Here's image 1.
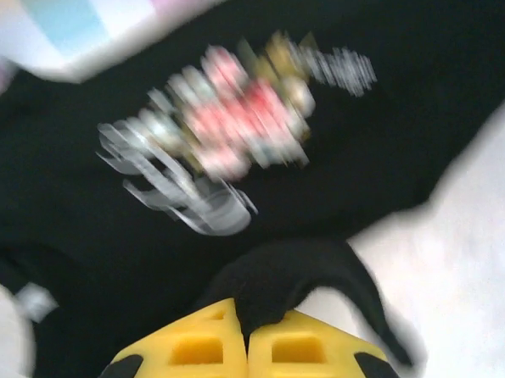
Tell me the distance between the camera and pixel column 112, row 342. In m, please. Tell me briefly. Maybe 0.318 meters.
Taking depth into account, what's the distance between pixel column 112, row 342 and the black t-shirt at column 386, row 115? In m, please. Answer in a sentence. I get 0.389 meters.
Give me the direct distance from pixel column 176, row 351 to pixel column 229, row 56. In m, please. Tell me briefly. Around 0.482 meters, point to point.
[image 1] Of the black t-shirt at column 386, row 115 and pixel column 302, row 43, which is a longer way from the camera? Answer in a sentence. It would be pixel column 302, row 43.
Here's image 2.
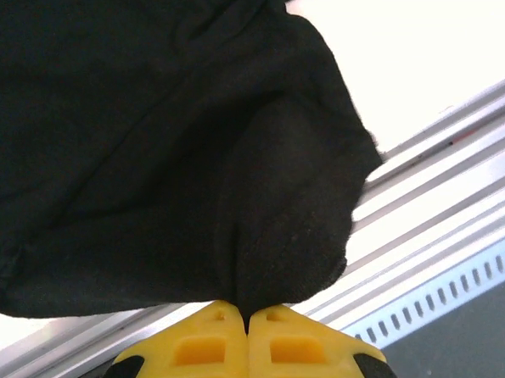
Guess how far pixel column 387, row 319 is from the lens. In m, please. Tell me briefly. Close to 0.271 meters.
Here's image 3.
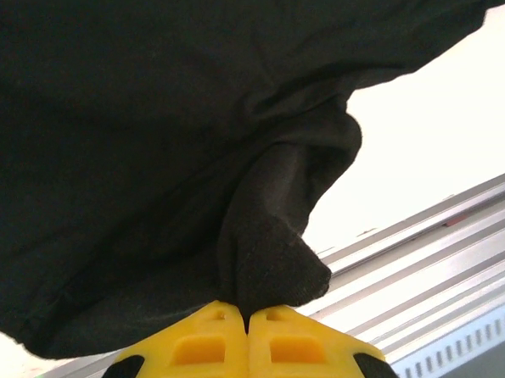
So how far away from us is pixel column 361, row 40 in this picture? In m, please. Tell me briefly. 0.204 meters, roughly.
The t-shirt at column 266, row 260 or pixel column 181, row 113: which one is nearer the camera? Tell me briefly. The t-shirt at column 266, row 260.
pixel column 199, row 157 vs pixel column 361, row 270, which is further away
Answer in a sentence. I think pixel column 361, row 270.
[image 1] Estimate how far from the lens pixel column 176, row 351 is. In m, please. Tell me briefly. 0.068 meters or so.
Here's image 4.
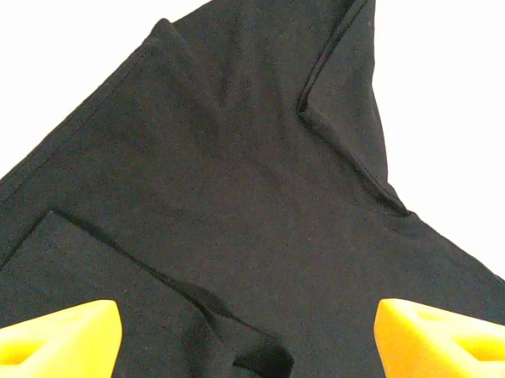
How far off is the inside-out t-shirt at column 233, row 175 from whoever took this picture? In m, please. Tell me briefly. About 0.220 meters from the camera.
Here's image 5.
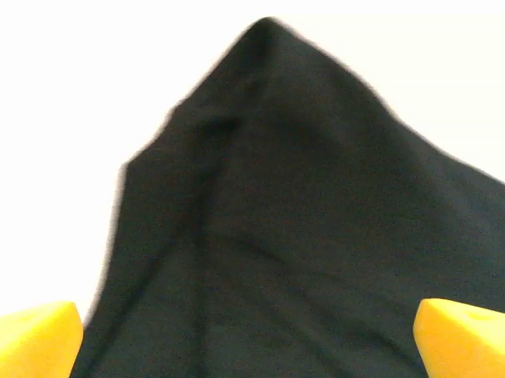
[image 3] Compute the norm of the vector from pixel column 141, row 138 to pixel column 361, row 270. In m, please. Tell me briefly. Close to 0.183 meters.
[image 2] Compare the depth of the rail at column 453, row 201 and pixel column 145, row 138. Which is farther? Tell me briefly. Farther: the rail at column 453, row 201
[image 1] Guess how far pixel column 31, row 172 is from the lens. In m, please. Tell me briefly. Looks like 0.422 meters.
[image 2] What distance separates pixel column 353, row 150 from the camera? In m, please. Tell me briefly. Depth: 0.206 meters.
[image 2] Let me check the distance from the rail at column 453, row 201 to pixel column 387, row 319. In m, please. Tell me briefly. 0.107 meters or so.
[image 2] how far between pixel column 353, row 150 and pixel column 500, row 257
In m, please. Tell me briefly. About 0.174 meters apart.
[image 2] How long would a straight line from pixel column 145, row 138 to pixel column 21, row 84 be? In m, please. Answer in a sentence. I get 0.068 meters.
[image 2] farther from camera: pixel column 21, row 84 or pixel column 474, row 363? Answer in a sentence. It's pixel column 474, row 363.
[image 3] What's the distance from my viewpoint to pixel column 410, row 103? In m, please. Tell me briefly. Around 0.237 meters.
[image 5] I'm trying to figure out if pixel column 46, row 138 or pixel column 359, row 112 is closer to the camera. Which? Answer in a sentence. I'd say pixel column 46, row 138.
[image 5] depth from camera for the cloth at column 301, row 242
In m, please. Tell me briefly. Estimated at 0.160 meters.
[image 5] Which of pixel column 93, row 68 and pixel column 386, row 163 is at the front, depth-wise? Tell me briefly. Pixel column 93, row 68, by the look of it.
